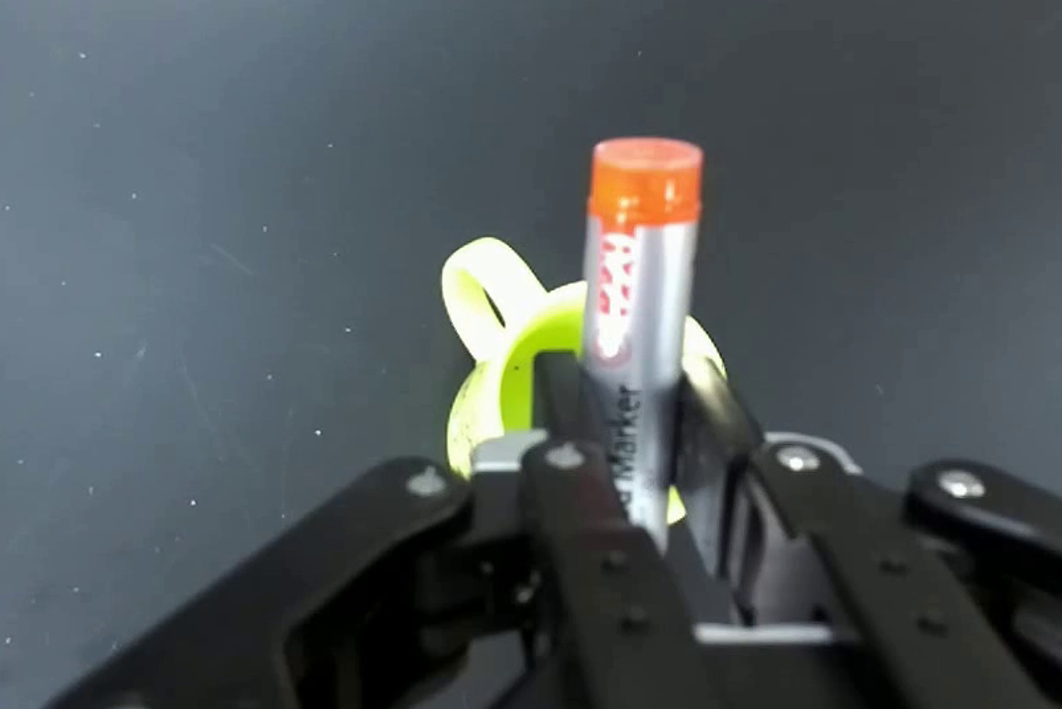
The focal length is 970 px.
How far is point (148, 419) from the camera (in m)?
0.390
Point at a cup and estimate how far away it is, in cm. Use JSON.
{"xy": [513, 317], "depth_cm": 34.5}
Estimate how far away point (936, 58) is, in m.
0.504
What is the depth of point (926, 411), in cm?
45.0
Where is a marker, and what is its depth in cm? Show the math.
Location: (642, 202)
Edge pixels: (583, 335), (683, 345)
Size in pixels = √((683 − 583)² + (345 − 335)²) = 100 px
Actual size ≈ 1.6 cm
Distance = focal length × actual size / size in pixels = 970 × 1.6 / 100 = 15.5 cm
